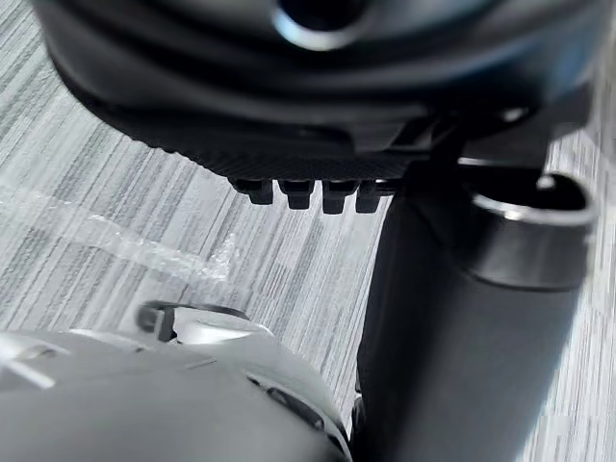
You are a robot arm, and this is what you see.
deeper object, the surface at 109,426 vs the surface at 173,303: surface at 173,303
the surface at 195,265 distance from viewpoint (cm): 58
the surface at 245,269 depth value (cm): 62
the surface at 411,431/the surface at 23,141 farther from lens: surface at 23,141
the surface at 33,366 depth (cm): 12
